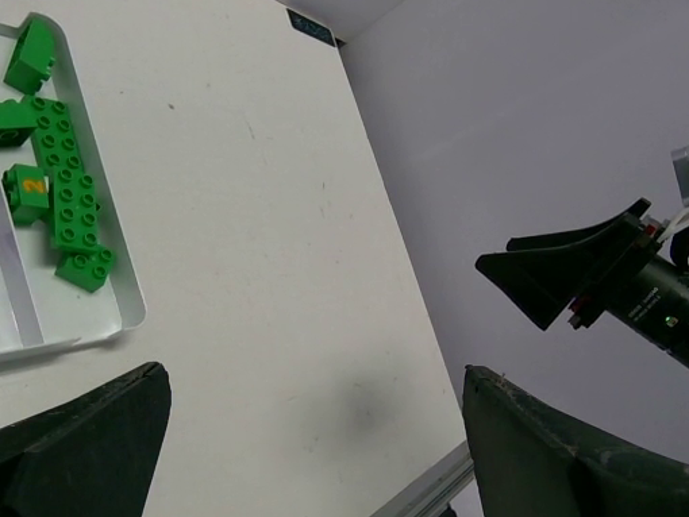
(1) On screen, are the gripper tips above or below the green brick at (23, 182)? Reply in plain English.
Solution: The gripper tips appear below the green brick at (23, 182) in the camera image.
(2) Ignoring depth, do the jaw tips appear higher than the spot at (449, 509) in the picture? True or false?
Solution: True.
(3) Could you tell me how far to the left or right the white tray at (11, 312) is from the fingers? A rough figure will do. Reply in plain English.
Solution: Roughly 22 cm to the left.
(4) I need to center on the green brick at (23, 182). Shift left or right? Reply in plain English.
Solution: That's left.
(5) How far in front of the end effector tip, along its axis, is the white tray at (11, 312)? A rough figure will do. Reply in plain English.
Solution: The white tray at (11, 312): 15 cm.
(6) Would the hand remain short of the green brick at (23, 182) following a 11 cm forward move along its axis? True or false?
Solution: true
